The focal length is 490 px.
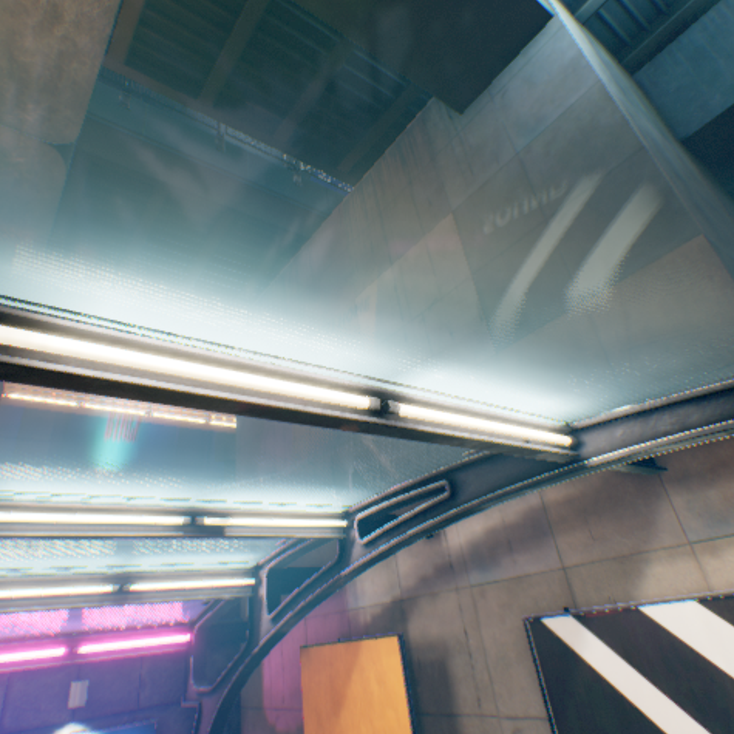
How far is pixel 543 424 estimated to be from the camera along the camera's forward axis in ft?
14.7

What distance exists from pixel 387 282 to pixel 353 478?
13.2 ft

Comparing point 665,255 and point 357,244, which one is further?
point 357,244

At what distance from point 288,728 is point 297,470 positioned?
489cm

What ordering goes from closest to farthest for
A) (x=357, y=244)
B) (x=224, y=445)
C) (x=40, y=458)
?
(x=357, y=244), (x=224, y=445), (x=40, y=458)

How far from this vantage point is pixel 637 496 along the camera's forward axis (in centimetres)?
580

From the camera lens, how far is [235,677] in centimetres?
891

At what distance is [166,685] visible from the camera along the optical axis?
1086 cm

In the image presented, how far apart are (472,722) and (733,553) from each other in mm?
4075

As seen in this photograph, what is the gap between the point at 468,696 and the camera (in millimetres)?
7069

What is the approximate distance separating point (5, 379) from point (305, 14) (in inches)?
369

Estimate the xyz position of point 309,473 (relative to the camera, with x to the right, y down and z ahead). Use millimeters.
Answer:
(-1304, 2334, 11191)

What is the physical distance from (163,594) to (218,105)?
9.46m

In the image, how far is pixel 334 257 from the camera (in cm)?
1214

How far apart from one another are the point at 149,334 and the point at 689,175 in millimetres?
13494

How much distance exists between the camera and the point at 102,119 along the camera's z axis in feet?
36.3

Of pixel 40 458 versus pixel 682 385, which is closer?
pixel 682 385

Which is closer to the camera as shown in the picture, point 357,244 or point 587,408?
point 587,408

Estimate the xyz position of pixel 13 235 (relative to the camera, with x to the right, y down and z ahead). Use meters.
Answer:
(-7.32, -2.74, 9.71)

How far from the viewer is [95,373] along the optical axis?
87.8 inches

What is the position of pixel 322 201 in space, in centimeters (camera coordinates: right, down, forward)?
(-141, -518, 1497)

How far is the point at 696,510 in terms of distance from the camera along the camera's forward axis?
534 centimetres

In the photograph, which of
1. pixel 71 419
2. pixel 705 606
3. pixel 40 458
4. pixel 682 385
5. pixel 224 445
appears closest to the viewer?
pixel 705 606
